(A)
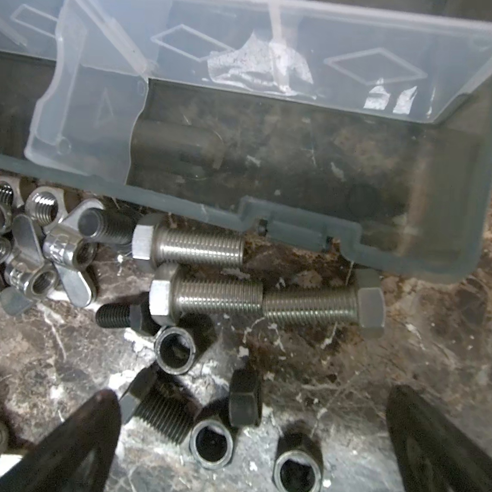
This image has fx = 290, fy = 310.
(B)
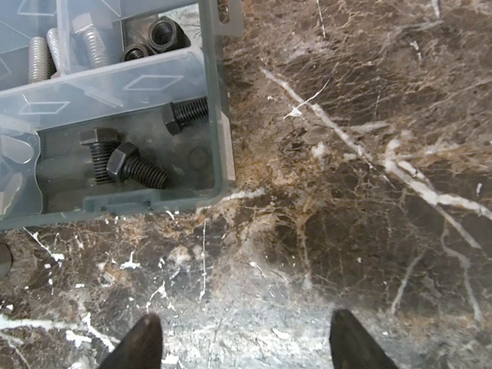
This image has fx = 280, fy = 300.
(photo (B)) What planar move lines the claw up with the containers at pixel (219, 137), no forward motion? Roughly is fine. Left by 1 cm, up by 4 cm.
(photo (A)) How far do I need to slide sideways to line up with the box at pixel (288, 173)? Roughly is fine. Right by 2 cm.
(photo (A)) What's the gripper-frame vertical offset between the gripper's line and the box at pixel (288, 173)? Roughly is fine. Up by 5 cm.
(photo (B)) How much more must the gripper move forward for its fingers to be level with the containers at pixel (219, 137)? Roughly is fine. 6 cm.
